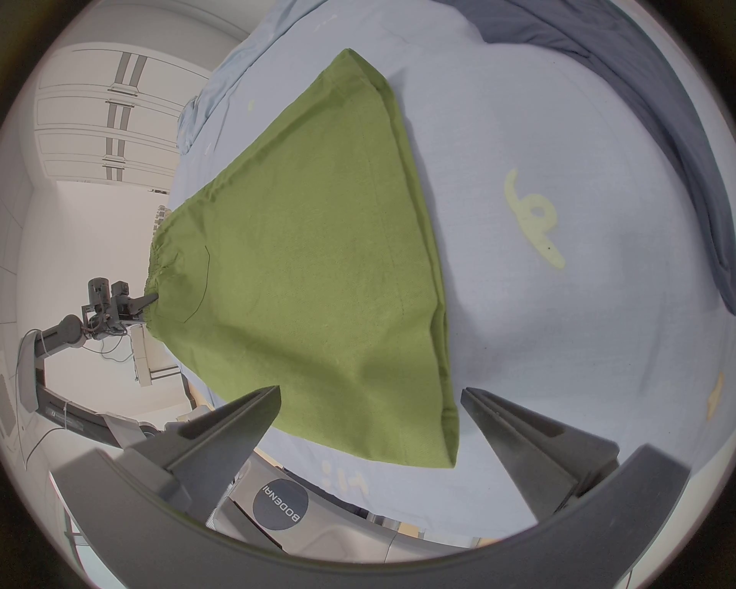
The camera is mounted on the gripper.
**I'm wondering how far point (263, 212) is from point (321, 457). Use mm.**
~234 millimetres

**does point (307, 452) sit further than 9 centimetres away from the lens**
Yes

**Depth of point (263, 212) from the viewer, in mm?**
~166 millimetres

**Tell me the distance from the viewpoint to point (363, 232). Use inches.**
~4.7 inches

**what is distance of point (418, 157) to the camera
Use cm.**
~10.2 centimetres

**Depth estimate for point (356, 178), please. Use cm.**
~12.3 centimetres

